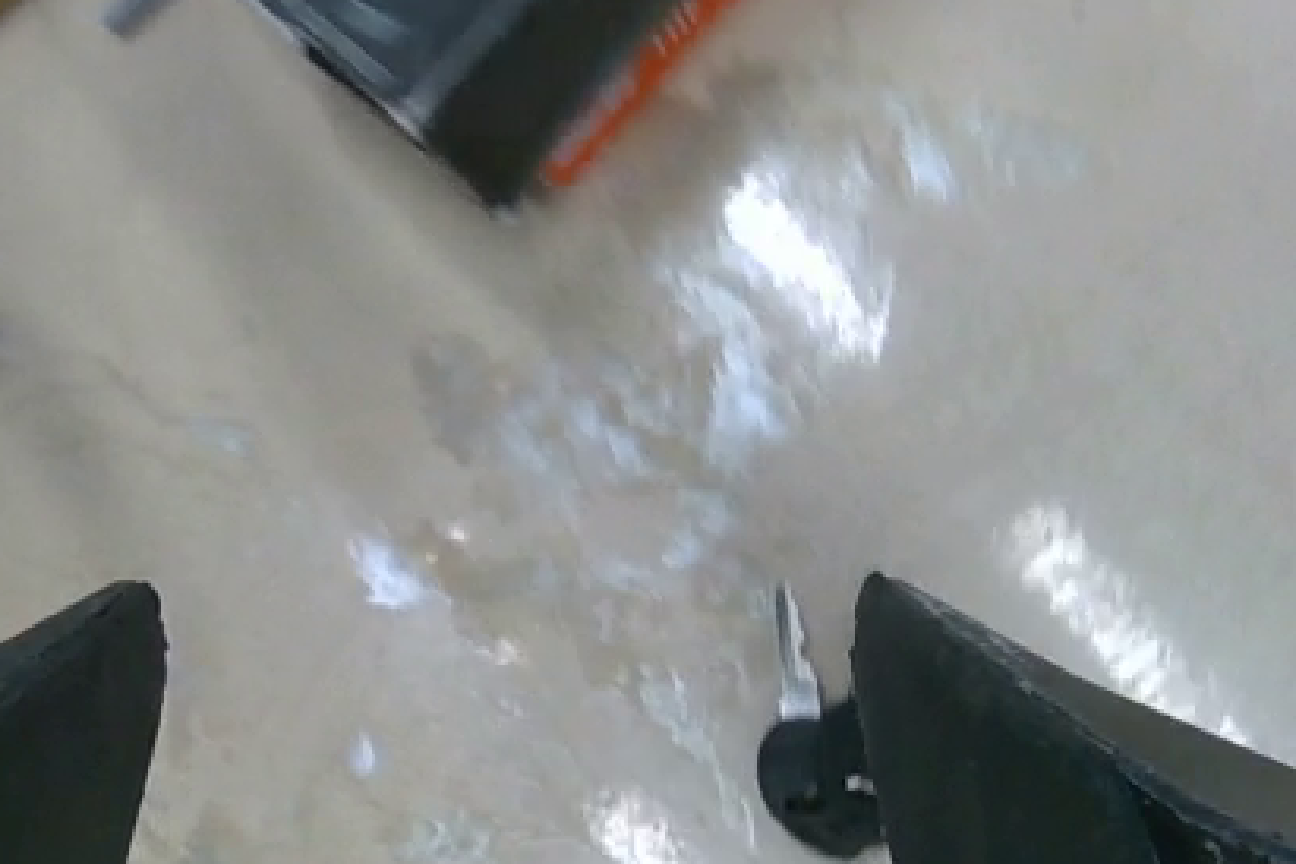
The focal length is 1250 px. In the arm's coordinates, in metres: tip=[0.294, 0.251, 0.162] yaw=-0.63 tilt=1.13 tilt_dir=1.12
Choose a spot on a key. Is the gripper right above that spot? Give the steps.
Key: pixel (821, 758)
Going straight down, the gripper lands at: (747, 670)
Error right in the image: about 0.018 m
Error up in the image: about -0.020 m
Image right, in the arm's axes = (cos(yaw), sin(yaw)) = (cos(-0.63), sin(-0.63)) = (0.808, -0.589)
Image up, in the arm's axes = (-sin(yaw), cos(yaw)) = (0.589, 0.808)
Move = error right * image right + error up * image up = 0.018 * (0.808, -0.589) + (-0.020) * (0.589, 0.808) = (0.003, -0.027) m
New position = tip + move = (0.294, 0.251) + (0.003, -0.027) = (0.297, 0.224) m
Distance to move = sqrt(0.003^2 + (-0.027)^2) = 0.027 m
Lined up (within 0.02 m)? 0.027 >= 0.02, so no
